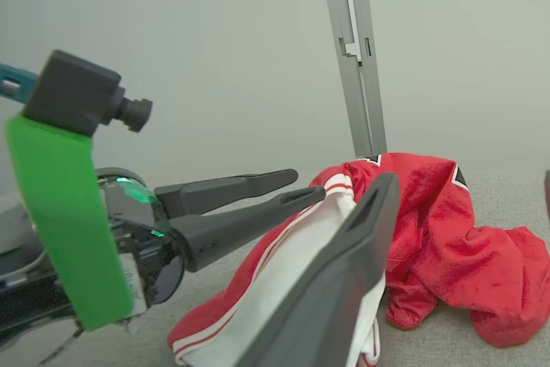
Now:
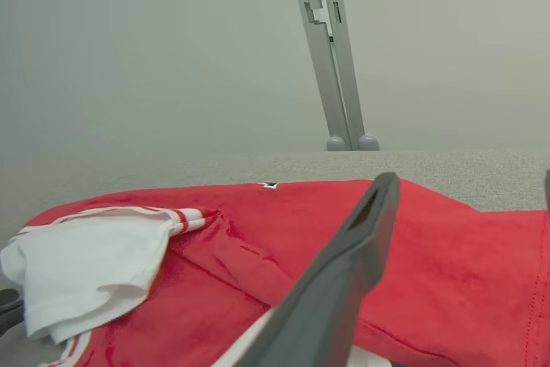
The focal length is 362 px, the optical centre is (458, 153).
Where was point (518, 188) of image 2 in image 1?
[533, 205]
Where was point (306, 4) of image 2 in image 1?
[340, 39]
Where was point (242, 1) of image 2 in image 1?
[282, 35]
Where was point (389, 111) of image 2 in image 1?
[410, 135]
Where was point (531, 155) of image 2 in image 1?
[544, 176]
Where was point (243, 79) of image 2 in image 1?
[279, 104]
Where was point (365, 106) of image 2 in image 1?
[388, 130]
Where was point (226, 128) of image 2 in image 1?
[260, 149]
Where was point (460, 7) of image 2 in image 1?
[477, 42]
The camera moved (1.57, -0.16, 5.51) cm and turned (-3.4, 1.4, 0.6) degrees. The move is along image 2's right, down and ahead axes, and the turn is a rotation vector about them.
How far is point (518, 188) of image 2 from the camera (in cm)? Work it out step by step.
Match in image 1: (533, 205)
Lens distortion: small
With the camera's turn undone = (533, 205) rotated by (3.4, -1.4, -0.6) degrees = (524, 182)
Shift in x = 524 - 518 = 6 px, too small to triangulate
Estimated depth ≈ 34.4 cm
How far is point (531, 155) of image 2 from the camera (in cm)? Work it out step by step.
Match in image 1: (544, 176)
Lens distortion: small
With the camera's turn undone = (544, 176) rotated by (3.4, -1.4, -0.6) degrees = (535, 154)
Shift in x = 535 - 531 = 4 px, too small to triangulate
Estimated depth ≈ 40.8 cm
